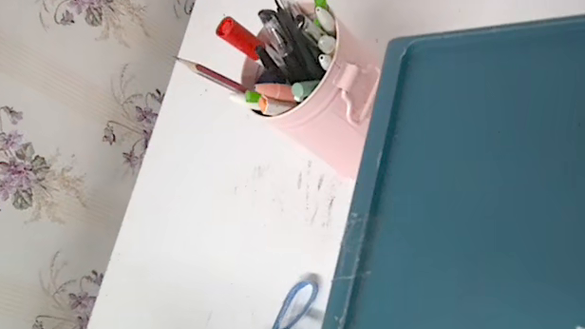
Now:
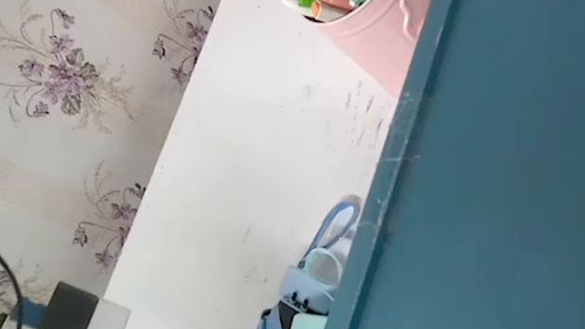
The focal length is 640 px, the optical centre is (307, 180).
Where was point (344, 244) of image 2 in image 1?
[307, 325]
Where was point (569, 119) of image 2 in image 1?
[499, 239]
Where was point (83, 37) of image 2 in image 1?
[31, 131]
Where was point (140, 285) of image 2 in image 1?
out of view
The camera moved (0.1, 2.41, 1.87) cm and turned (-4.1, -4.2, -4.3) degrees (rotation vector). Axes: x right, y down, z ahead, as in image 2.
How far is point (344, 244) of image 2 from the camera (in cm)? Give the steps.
Match in image 1: (307, 325)
Lens distortion: small, but non-square pixels can throw off triangulation
Estimated depth ≈ 50.9 cm
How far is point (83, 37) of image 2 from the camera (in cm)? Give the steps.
Match in image 1: (31, 131)
Lens distortion: small, but non-square pixels can throw off triangulation
Estimated depth ≈ 71.2 cm
